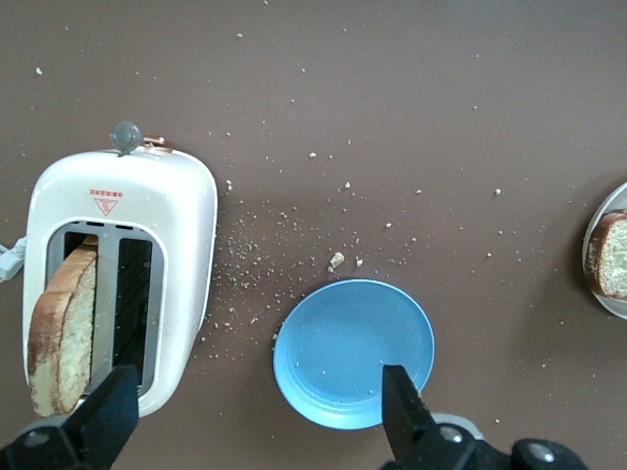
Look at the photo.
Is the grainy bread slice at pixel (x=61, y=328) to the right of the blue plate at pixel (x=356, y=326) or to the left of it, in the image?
left
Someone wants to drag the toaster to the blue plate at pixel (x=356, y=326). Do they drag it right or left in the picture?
right
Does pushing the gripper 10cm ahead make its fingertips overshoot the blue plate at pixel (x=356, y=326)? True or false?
false
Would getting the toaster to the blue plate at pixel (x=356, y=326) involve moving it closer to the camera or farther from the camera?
farther
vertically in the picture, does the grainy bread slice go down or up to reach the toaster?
up
